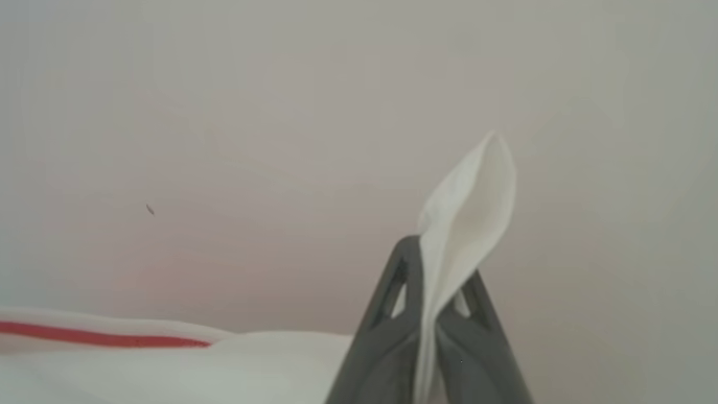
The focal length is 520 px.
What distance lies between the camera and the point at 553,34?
0.25 m

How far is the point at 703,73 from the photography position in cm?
23.3

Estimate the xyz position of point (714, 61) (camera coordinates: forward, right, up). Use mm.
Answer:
(230, 177, 71)

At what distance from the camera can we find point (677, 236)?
260 mm

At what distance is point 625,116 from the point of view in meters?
0.25

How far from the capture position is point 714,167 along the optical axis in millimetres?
244

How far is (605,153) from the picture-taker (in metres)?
0.26

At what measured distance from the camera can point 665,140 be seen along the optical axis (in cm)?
24.7

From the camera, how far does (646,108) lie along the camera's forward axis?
0.25m

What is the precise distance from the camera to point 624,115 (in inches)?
9.89
